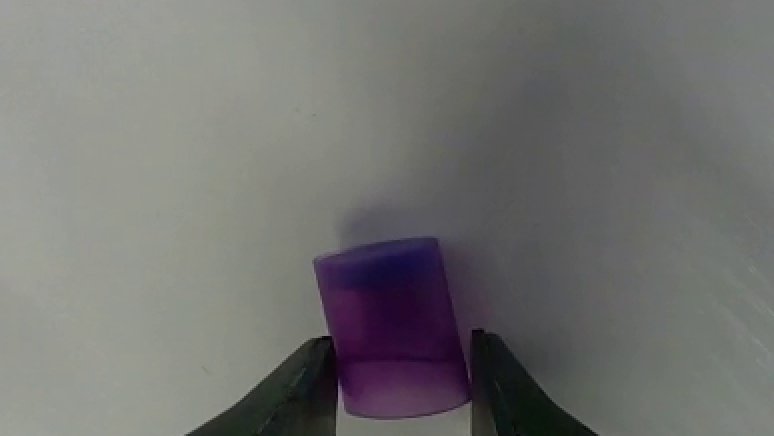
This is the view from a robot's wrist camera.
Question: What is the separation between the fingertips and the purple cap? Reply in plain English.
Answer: The gap between the jaw tips and the purple cap is about 1.6 cm.

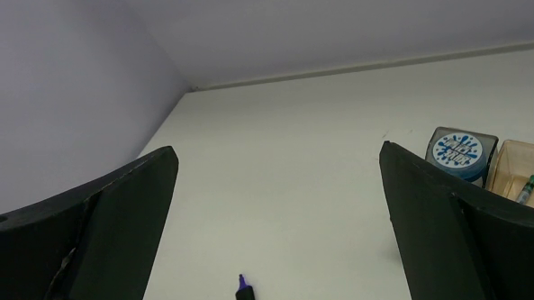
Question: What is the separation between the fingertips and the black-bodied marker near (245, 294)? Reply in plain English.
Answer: The gap between the jaw tips and the black-bodied marker near (245, 294) is about 41.8 cm.

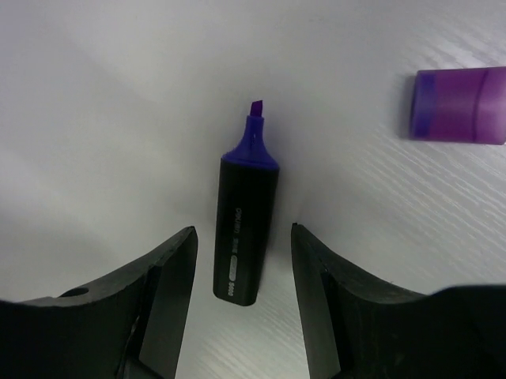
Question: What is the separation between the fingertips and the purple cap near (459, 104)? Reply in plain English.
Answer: The gap between the jaw tips and the purple cap near (459, 104) is about 10.0 cm.

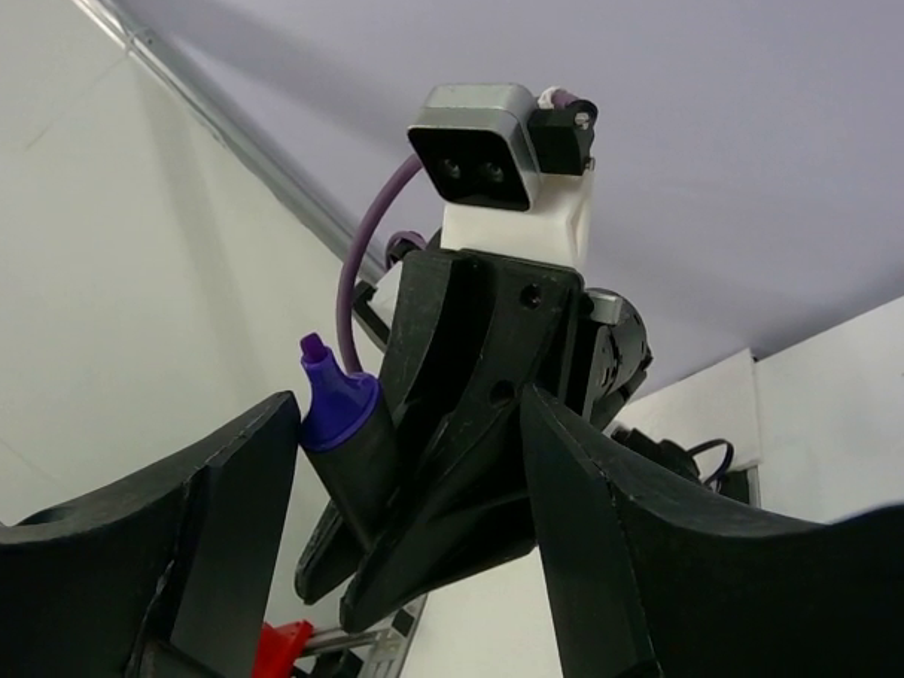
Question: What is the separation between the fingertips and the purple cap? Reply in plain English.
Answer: The gap between the jaw tips and the purple cap is about 1.8 cm.

